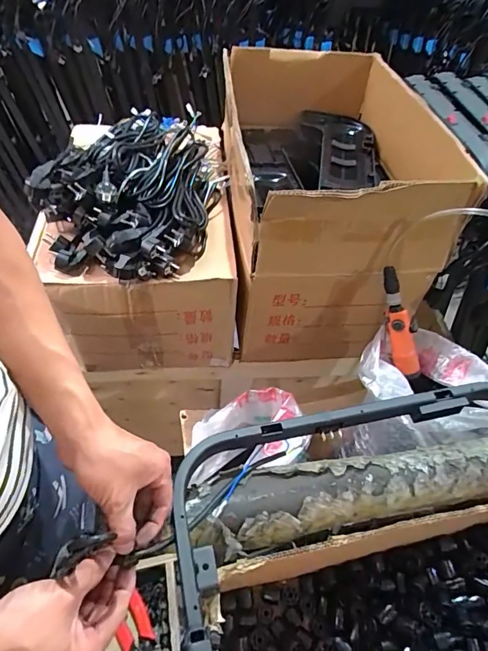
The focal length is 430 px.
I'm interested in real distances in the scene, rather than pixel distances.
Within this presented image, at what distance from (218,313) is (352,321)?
0.276m

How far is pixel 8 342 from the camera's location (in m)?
0.373

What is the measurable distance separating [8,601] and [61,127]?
69.39 inches

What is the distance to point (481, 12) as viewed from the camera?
5.641 ft

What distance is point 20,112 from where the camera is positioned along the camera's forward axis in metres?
1.621

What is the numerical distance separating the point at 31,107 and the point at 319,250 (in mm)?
1487

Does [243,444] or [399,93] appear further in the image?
[399,93]

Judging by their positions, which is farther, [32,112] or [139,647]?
[32,112]

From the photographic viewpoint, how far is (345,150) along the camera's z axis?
3.290 feet

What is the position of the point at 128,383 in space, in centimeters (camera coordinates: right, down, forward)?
(-26.3, 13.3, 96.7)

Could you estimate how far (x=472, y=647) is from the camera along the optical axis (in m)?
0.503

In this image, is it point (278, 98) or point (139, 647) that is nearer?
point (139, 647)

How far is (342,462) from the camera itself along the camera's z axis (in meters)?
0.516

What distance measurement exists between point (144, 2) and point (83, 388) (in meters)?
1.654

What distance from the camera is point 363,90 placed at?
3.310 feet

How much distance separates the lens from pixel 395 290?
28.29 inches

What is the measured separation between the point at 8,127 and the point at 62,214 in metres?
1.223

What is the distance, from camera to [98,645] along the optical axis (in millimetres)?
351

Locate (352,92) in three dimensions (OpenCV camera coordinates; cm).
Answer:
(26.0, -55.9, 101.8)

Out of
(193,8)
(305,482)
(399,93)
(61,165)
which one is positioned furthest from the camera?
(193,8)

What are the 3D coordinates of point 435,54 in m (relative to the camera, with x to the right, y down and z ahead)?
(0.884, -1.248, 1.959)

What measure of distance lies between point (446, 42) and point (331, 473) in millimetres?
2167

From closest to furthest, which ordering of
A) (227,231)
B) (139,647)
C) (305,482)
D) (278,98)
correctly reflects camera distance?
(305,482) → (139,647) → (227,231) → (278,98)
